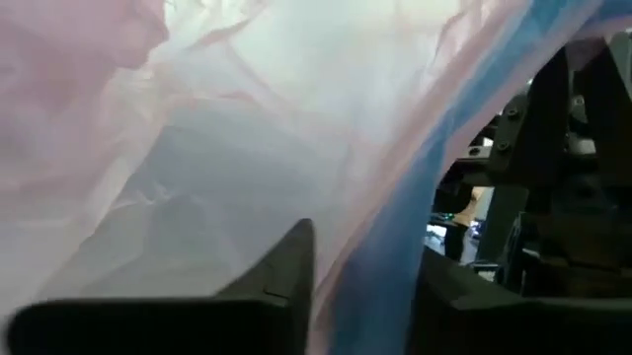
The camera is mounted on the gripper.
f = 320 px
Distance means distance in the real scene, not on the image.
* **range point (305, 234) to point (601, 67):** 13 cm
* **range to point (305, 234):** 9 cm
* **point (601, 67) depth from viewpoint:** 12 cm
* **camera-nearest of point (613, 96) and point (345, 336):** point (345, 336)
